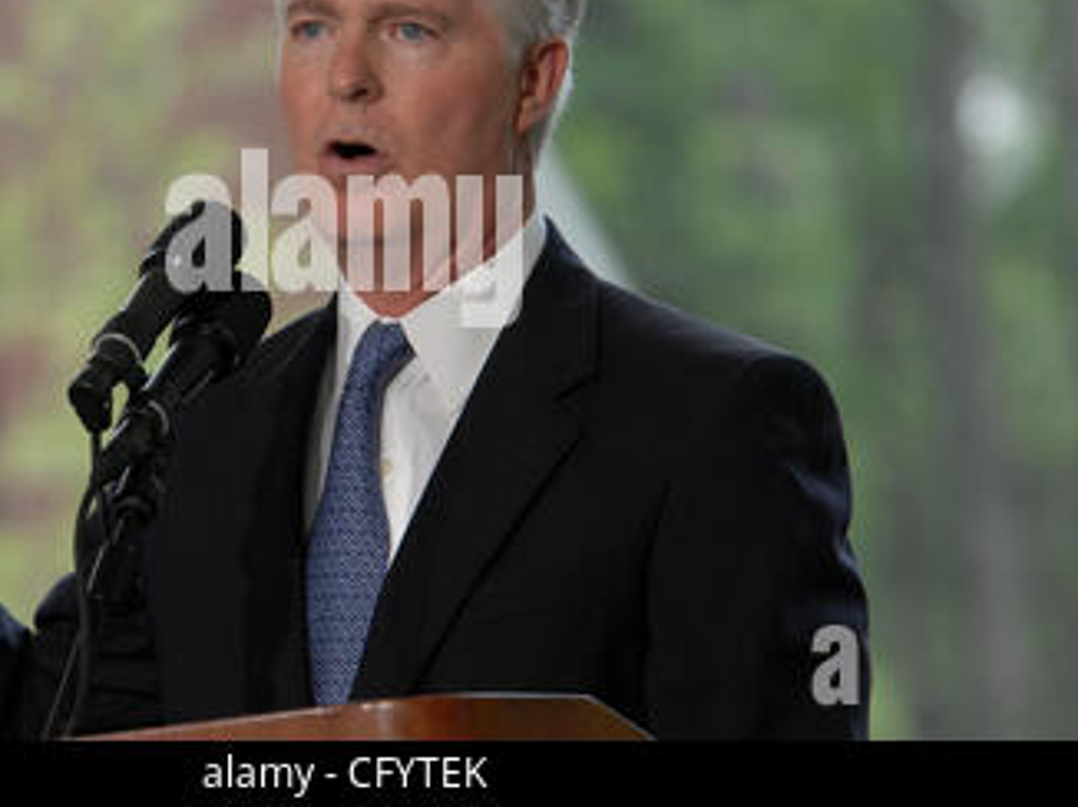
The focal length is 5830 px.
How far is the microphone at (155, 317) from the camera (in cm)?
476.6
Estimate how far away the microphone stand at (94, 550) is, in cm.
462.9
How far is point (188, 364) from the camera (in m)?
4.84
